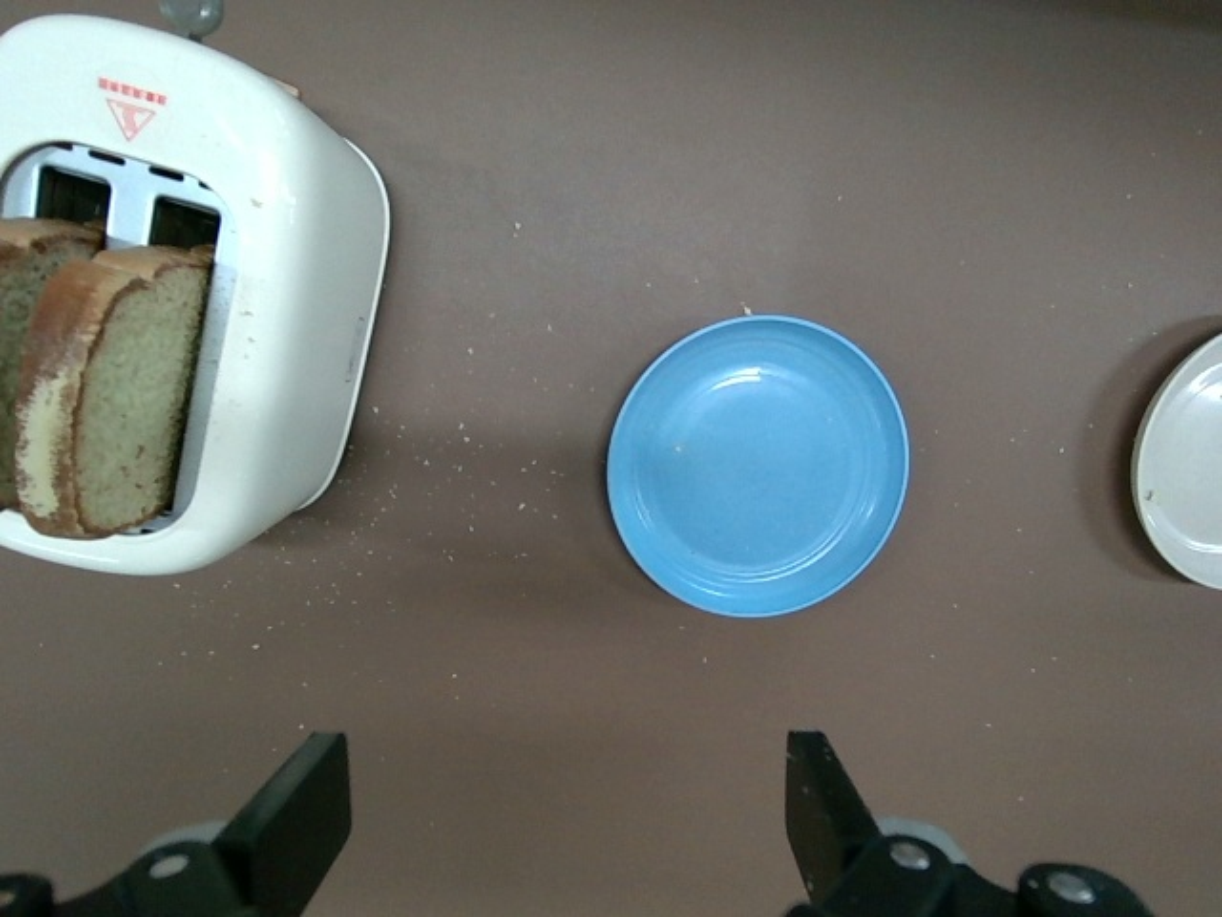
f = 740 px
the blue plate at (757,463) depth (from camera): 49.3cm
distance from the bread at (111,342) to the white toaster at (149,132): 9.7cm
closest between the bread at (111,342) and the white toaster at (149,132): the bread
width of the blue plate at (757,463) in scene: 19.8cm
